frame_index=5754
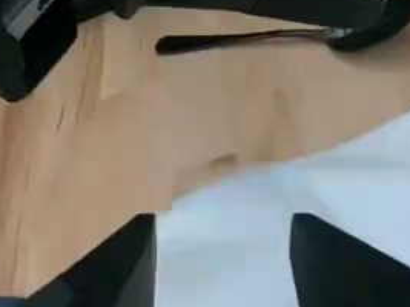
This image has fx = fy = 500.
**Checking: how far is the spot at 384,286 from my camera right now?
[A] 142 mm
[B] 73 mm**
B

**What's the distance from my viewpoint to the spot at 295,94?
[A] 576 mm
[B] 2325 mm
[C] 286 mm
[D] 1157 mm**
C

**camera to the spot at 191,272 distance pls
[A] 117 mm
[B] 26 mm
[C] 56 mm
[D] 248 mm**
D

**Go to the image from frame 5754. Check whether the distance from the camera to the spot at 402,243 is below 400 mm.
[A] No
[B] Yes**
B

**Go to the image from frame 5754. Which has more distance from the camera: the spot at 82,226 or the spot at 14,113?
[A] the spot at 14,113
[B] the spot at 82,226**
A

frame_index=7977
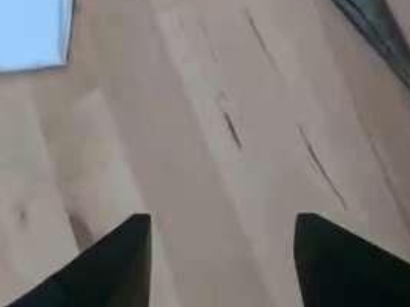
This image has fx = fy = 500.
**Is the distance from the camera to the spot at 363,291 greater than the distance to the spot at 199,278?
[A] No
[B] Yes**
A

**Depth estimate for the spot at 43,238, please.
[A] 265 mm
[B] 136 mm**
A

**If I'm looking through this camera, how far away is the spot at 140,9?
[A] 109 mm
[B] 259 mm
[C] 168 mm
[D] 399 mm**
B

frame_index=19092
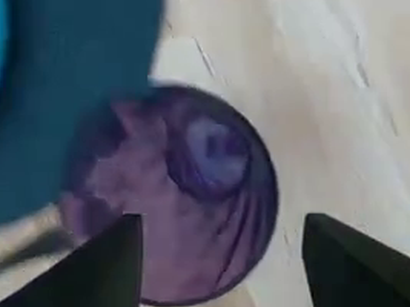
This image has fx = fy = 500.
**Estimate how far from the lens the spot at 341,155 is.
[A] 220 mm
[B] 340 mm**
B

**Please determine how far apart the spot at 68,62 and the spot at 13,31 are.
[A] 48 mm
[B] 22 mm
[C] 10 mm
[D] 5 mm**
A

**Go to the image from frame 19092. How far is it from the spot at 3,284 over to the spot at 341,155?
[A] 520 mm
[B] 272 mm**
B

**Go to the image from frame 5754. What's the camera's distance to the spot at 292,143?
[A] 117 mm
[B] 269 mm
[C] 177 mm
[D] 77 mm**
B

